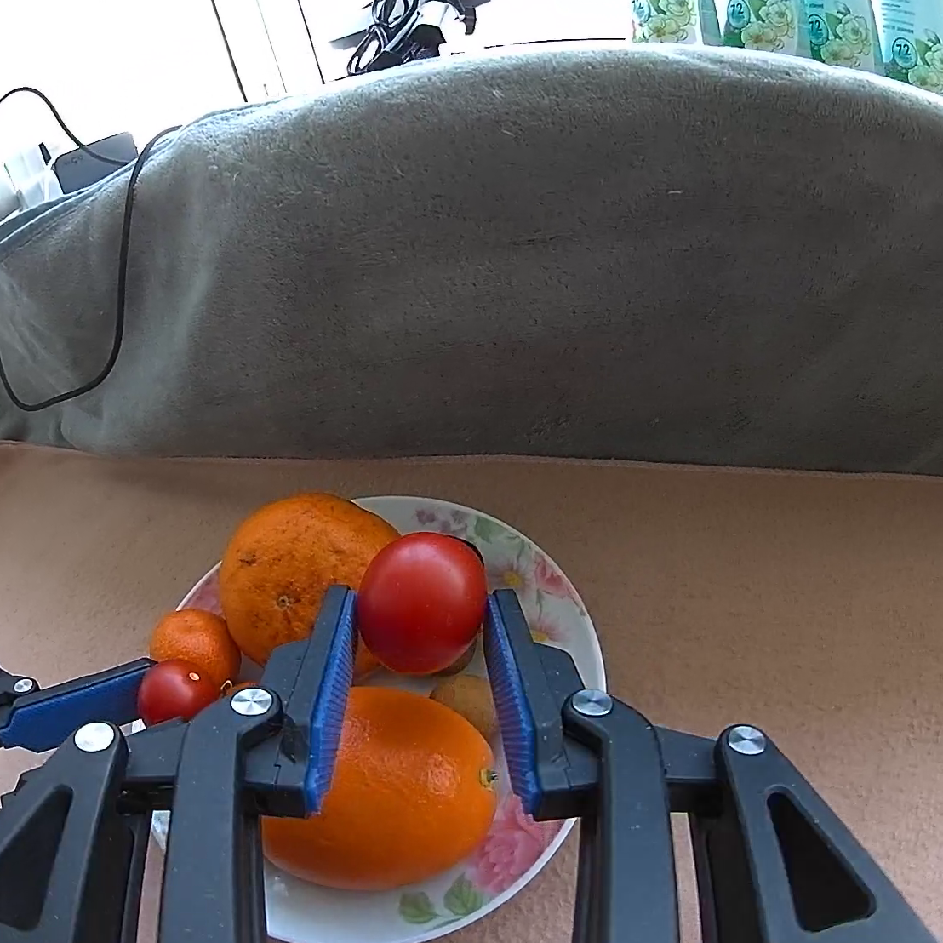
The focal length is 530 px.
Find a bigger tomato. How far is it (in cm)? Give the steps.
Pixel: (422, 591)
Edge pixels: (404, 673), (437, 533)
Size in the image = √((437 - 404)² + (673 - 533)²) = 144 px
Physical size ≈ 3.3 cm
Depth = focal length · physical size / size in the image = 530 · 3.3 / 144 = 12.1 cm
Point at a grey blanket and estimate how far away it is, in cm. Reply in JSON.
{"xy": [625, 253], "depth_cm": 15.6}
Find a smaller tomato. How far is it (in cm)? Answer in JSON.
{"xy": [172, 691], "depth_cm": 12.7}
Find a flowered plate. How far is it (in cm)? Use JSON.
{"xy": [309, 914], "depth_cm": 11.6}
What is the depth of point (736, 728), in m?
0.066
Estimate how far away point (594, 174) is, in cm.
14.1
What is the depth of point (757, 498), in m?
0.199
